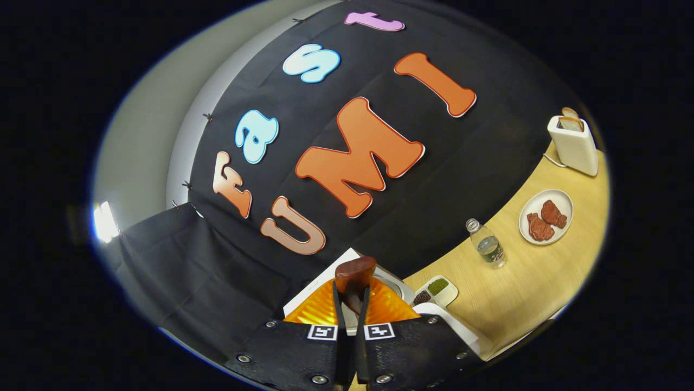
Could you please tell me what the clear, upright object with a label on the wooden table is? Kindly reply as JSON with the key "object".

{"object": "bottle"}

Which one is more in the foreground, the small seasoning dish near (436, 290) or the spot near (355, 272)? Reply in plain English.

Should be the spot near (355, 272).

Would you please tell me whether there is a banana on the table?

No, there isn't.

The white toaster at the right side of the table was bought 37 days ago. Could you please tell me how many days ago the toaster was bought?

The toaster was bought 37 days ago.

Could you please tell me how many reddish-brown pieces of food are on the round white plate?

There are two pieces on the plate.

